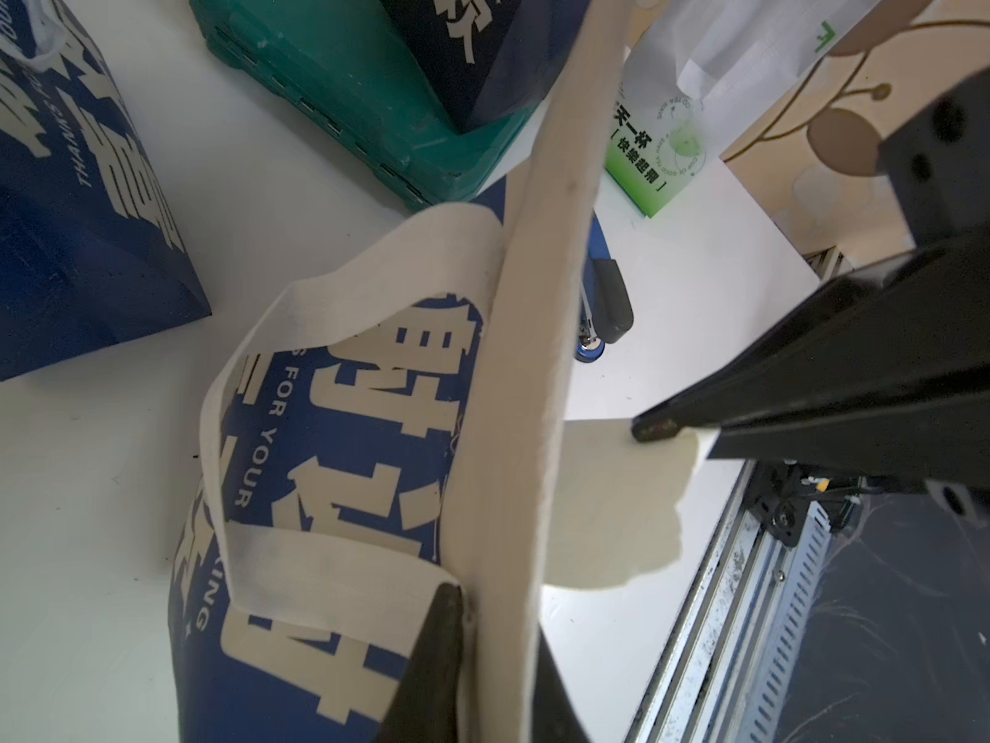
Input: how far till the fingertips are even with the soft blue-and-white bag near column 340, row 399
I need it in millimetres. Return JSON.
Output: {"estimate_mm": 87}
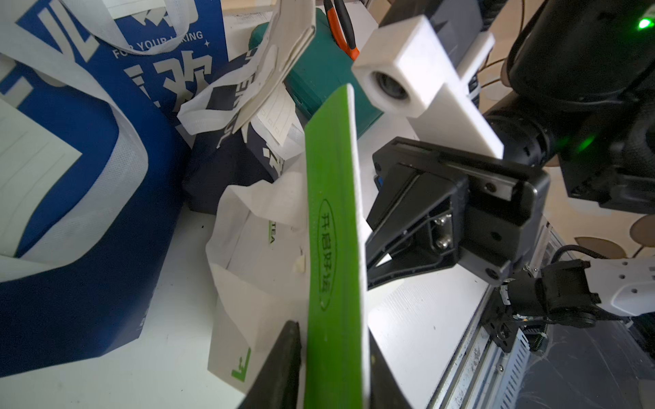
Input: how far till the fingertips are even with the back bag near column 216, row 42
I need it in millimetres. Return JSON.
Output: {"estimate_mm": 274}
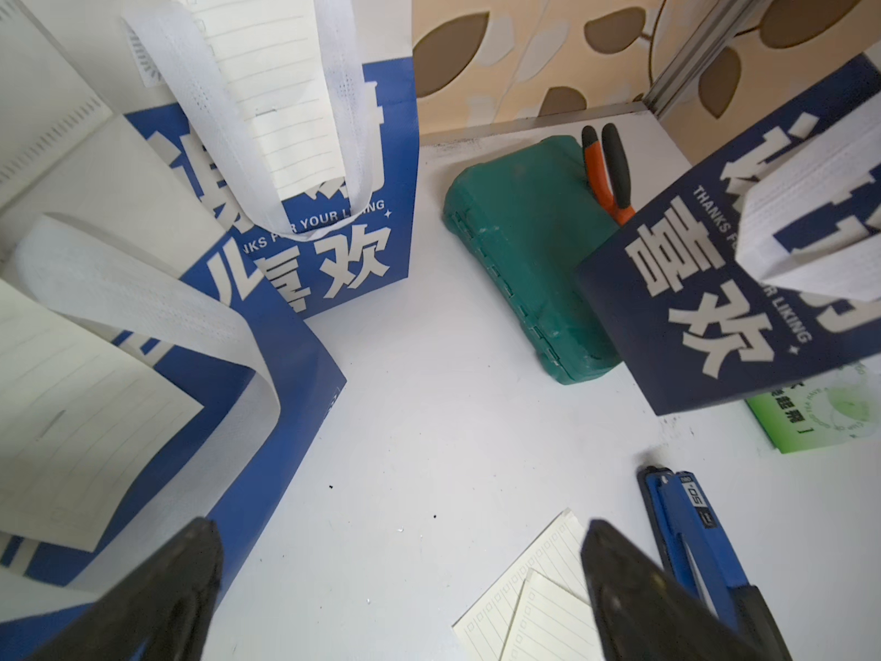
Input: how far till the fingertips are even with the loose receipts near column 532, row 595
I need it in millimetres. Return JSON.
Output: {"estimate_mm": 116}
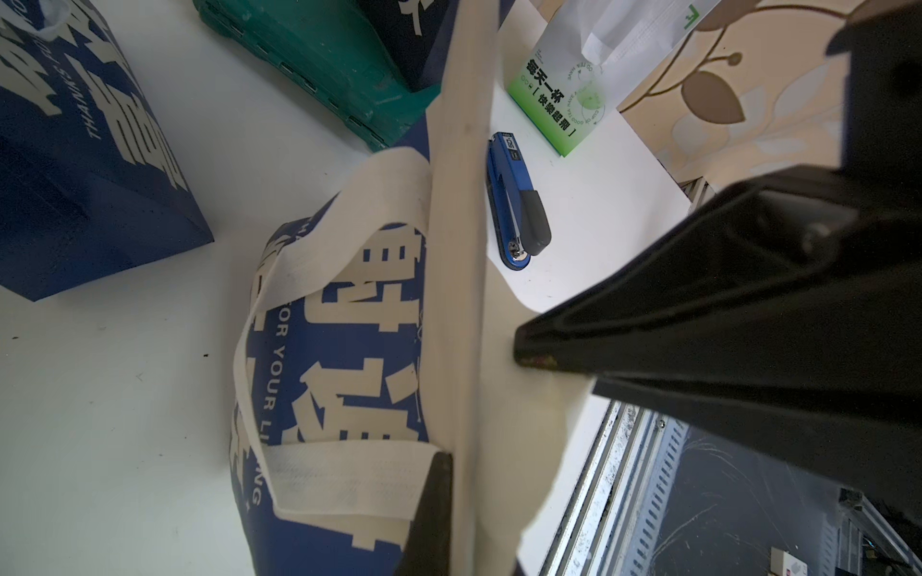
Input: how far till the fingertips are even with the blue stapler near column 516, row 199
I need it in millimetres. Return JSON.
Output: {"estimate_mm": 299}
